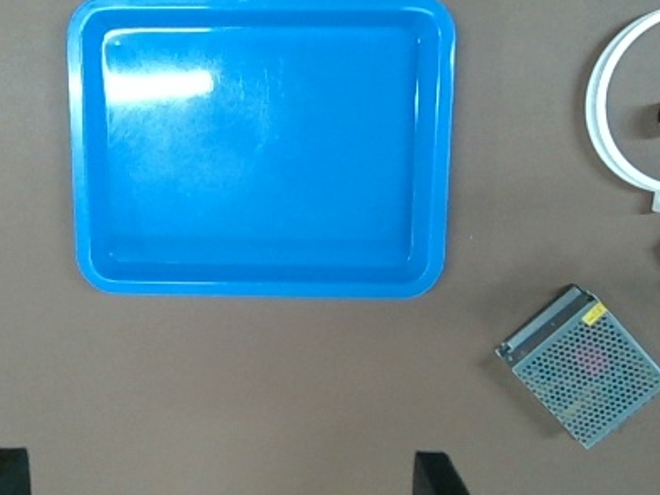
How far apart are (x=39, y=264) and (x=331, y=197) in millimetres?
286

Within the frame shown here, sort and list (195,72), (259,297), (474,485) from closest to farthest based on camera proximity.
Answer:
(195,72), (259,297), (474,485)

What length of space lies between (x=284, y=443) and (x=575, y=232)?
0.345m

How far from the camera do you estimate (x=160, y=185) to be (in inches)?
23.33

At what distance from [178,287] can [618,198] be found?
1.356ft

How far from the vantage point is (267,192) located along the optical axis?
602mm

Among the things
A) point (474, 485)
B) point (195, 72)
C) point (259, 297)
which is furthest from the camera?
point (474, 485)

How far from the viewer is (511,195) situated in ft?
2.035

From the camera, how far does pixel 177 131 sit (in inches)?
23.03

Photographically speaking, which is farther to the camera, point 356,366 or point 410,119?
point 356,366

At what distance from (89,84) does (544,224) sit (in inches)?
17.10

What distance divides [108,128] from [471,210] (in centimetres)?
34.3

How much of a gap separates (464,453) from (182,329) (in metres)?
0.307

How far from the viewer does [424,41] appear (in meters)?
0.574

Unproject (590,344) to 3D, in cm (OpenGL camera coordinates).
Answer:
(23.2, -8.7, -61.0)

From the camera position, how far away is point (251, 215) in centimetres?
60.4

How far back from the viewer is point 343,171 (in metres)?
0.603

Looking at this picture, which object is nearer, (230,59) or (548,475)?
(230,59)

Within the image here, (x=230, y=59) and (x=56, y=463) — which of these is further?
(x=56, y=463)

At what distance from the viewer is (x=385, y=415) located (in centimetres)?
65.2

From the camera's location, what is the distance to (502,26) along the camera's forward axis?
590mm

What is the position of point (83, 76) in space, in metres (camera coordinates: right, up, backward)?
(-0.216, 0.150, -0.548)

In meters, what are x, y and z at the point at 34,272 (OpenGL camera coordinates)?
(-0.285, -0.024, -0.601)
